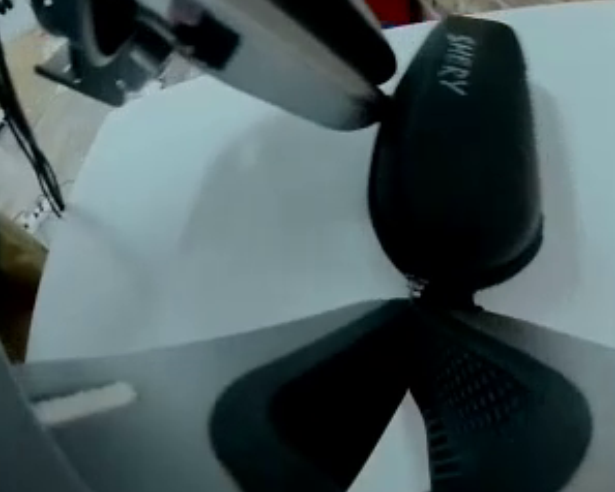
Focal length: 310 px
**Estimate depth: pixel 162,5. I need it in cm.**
8.4 cm

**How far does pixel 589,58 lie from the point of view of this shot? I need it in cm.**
15.1 cm

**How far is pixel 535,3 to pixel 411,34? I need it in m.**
0.361 m

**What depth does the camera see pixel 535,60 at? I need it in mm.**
168 mm

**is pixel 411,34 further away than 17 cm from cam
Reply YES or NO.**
YES

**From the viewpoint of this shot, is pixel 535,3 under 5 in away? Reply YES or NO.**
NO

